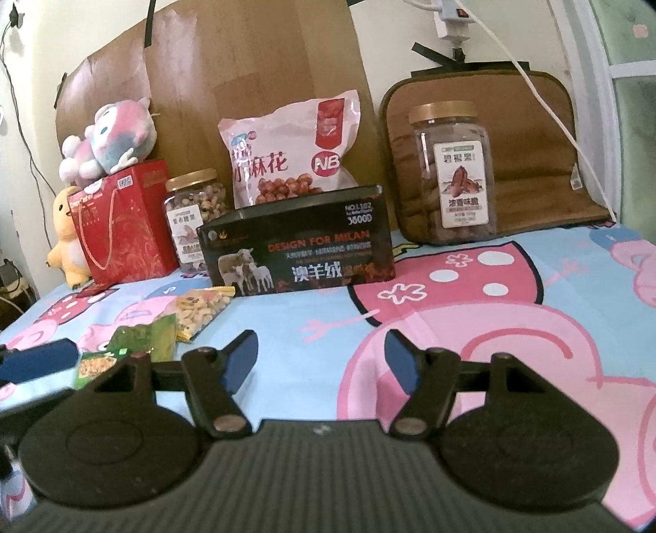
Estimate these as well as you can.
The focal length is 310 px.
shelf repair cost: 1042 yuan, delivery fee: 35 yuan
What is the true 3D distance from pixel x=199, y=153 to pixel x=540, y=107, in cm?
=> 62.5
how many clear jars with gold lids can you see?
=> there are two clear jars with gold lids.
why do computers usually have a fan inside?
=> the fan moves air to keep the parts from overheating.
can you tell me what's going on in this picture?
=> a black gripper is in front of a surface covered with a pink and blue cartoon cloth, with snack packets, jars, a black box, a red bag and some plush toys on it.
Is the nut jar seen at x=194, y=217 more distant from the camera than 100 cm?
=> no
Please determine how far apart pixel x=361, y=258 and the nut jar seen at x=194, y=217 are. (Unit: cm)
=> 27.4
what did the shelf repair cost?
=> the shelf repair cost 1042 yuan.
